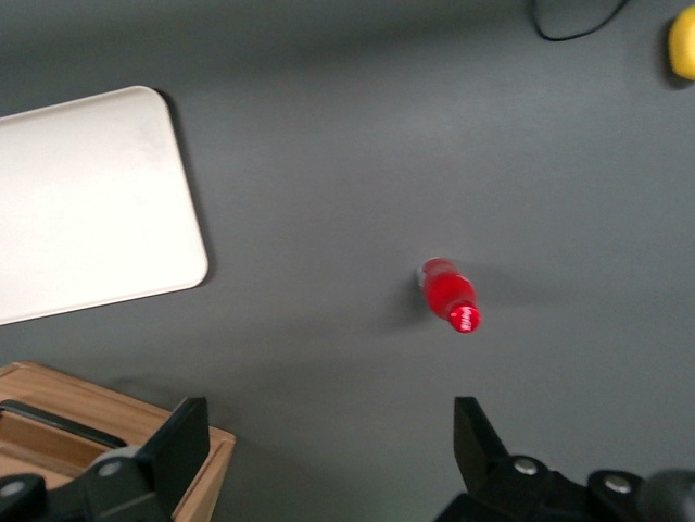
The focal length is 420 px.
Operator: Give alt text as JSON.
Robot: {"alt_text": "Robot gripper above a grey surface with a small red bottle, a pale tray and a wooden box"}
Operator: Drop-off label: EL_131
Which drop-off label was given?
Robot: The drop-off label given is EL_131.
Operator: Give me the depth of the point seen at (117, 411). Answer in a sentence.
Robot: The depth is 58.6 centimetres.
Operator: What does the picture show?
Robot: A grey surface seen from above holds a red bottle, a pale rounded rectangular tray, part of a wooden box and a bit of something yellow, with black gripper parts at the bottom edge.
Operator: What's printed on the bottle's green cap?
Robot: The cap is red, with white lettering.
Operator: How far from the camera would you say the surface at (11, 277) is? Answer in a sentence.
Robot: I'd estimate 59.5 centimetres.
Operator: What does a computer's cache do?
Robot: A cache keeps frequently used data close at hand so it can be accessed faster.
